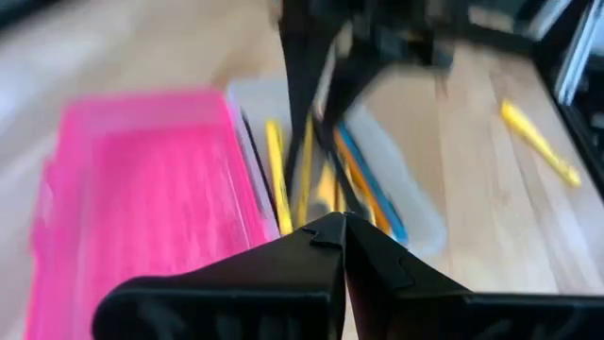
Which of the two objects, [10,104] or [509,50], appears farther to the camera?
[509,50]

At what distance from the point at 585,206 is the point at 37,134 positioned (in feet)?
1.824

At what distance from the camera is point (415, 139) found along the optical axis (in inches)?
14.02

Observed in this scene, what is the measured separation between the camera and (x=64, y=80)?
32.5cm

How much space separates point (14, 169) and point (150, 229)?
12.9 cm

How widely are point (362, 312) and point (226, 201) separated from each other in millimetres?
201

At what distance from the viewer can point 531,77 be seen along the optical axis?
514mm

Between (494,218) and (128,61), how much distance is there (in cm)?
44.1

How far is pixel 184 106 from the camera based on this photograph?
0.296 metres

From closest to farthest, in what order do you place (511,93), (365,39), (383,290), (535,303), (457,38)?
(535,303) < (383,290) < (365,39) < (511,93) < (457,38)

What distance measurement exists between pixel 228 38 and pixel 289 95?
0.279 metres

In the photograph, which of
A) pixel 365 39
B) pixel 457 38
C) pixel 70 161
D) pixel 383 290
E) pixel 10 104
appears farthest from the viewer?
pixel 457 38

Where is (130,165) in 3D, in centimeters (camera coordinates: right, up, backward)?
(-15.1, 0.7, -26.4)

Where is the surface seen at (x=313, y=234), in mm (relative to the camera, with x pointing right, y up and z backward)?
(3, -17, -84)

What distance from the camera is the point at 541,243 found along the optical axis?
0.287m

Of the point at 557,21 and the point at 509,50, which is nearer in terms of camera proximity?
the point at 557,21

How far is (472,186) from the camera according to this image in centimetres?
32.1

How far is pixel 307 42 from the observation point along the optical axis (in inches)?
7.68

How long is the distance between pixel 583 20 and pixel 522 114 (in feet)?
0.635

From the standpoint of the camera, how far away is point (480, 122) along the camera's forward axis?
402mm

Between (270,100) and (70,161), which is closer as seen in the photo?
(70,161)

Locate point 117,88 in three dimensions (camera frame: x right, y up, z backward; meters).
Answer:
(-0.205, 0.093, -0.331)

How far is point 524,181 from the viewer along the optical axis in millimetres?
340
